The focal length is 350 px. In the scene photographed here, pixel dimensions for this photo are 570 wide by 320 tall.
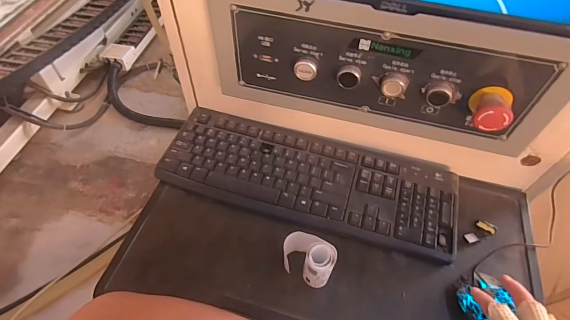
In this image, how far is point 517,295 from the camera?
0.393m

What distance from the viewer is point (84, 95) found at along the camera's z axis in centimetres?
209.6

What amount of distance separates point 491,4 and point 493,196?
0.306m

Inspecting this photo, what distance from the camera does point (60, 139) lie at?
1.880 meters

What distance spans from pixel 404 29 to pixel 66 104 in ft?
7.076

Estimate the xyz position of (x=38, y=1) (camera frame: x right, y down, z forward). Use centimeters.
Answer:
(-118.3, -76.4, 166.6)

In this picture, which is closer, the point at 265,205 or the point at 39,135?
the point at 265,205

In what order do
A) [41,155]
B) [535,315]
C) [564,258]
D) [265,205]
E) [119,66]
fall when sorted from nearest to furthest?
[535,315] → [265,205] → [564,258] → [41,155] → [119,66]

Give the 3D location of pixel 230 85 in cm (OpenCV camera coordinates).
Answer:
(-7.9, -10.9, 50.7)

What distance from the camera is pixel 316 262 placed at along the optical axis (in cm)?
40.2

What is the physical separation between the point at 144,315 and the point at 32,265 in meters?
1.479

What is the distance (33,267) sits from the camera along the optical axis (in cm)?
145.7

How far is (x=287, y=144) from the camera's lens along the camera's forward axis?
1.808 ft

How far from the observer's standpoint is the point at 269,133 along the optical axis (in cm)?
56.3

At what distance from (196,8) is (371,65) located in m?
0.235

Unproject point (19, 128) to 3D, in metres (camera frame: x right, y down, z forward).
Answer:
(-1.365, -0.161, 1.784)

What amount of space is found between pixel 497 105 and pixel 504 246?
21.1 cm

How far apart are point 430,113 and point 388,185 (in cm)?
12.3

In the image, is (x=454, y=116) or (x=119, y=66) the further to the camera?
(x=119, y=66)

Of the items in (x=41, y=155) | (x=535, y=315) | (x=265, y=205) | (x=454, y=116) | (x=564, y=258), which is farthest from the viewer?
(x=41, y=155)

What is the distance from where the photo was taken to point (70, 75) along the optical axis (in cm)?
200.9

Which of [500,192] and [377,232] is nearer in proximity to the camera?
[377,232]

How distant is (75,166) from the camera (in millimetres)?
1782
